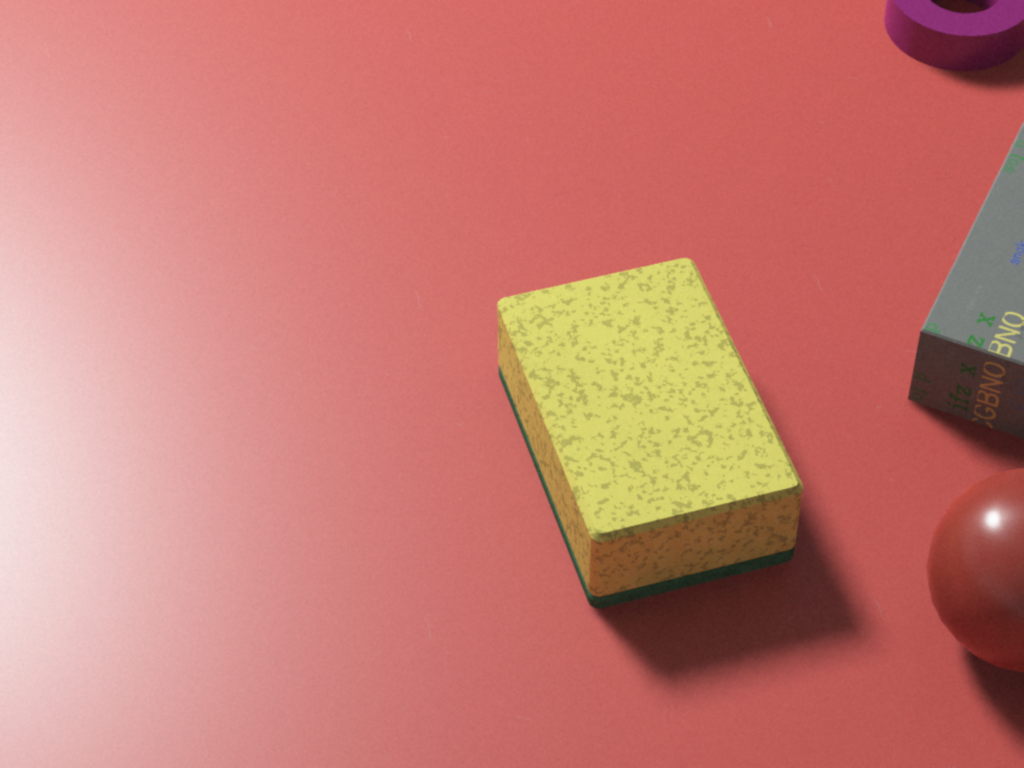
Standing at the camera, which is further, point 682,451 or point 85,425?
point 85,425

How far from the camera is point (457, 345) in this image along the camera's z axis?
0.869 metres

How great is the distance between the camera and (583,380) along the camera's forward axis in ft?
2.638

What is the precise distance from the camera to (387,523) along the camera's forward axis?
2.672ft

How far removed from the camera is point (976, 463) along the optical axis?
32.70 inches

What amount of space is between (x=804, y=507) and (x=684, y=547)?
2.44 inches

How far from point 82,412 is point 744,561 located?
24.6 cm

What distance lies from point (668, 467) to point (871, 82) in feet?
0.846

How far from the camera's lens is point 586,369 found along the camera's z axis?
2.649ft

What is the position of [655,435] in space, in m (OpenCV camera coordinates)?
(0.048, 0.017, 0.788)

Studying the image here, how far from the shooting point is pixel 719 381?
31.63 inches

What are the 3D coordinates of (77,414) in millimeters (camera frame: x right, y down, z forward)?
(-157, 11, 848)

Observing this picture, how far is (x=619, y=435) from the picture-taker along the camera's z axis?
2.584 feet

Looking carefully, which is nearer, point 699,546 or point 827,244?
point 699,546

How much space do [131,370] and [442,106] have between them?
7.15 inches

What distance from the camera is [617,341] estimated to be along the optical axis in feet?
2.676

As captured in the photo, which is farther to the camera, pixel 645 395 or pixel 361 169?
pixel 361 169
